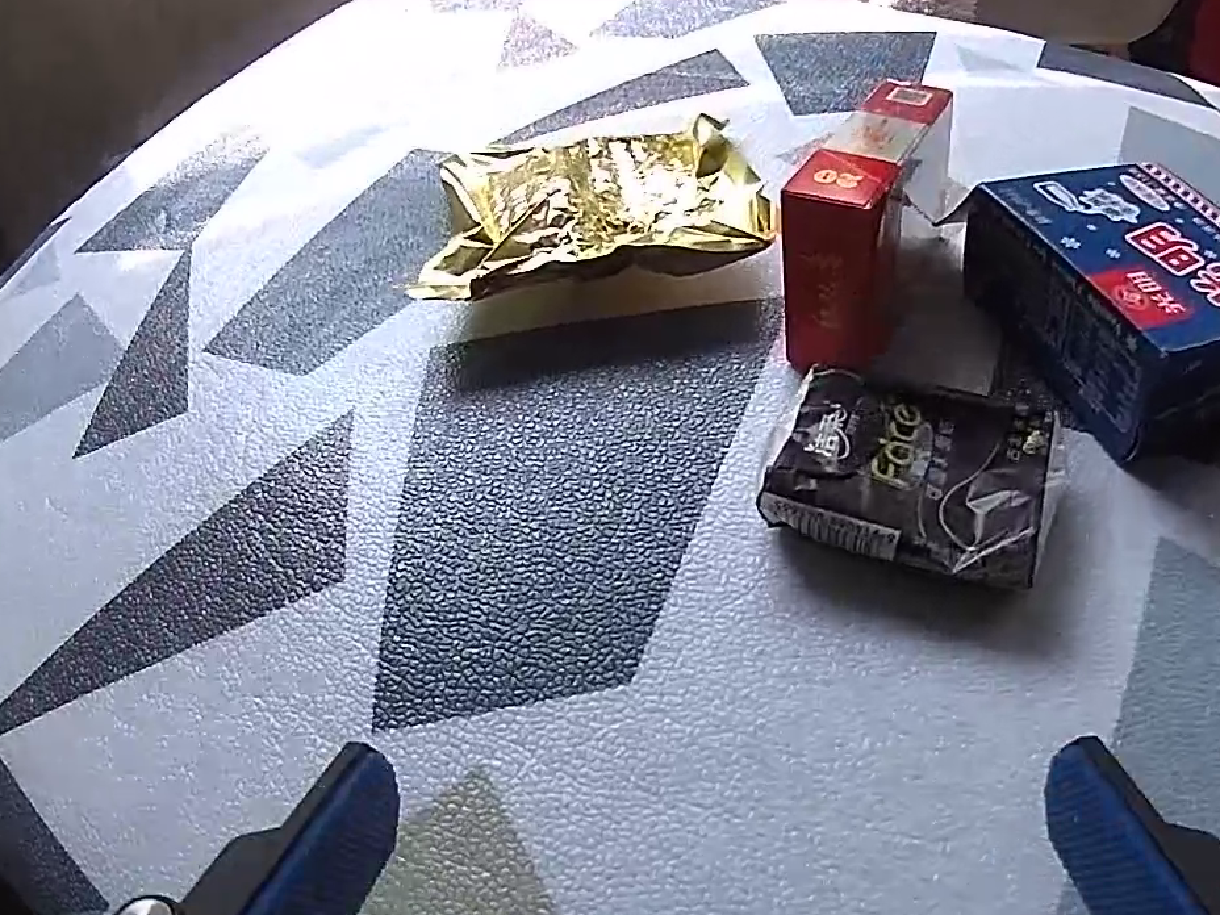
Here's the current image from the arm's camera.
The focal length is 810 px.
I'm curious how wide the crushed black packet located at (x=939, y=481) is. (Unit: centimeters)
6.2 centimeters
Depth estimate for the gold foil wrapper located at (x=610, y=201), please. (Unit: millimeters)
244 millimeters
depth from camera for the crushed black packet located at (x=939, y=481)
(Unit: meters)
0.176 meters
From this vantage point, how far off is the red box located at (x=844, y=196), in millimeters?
178 millimeters
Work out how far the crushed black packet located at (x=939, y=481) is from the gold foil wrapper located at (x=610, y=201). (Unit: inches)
5.7 inches
